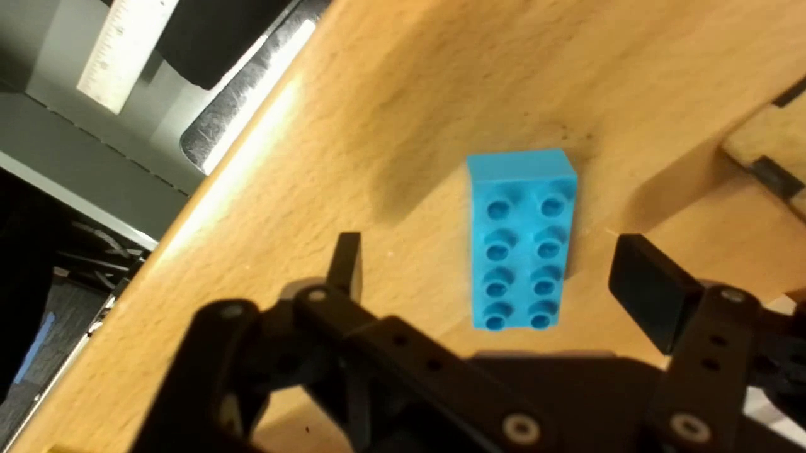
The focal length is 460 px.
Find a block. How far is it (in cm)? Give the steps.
Location: (523, 251)
Endpoints: (471, 242), (570, 239)
Span in the image = √((570 - 471)² + (242 - 239)²) = 99 px
True span ≈ 3.2 cm
Depth = focal length × true span / span in the image = 460 × 3.2 / 99 = 14.9 cm
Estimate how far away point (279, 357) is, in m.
0.112
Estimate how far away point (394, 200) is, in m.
0.167
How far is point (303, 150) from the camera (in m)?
0.157
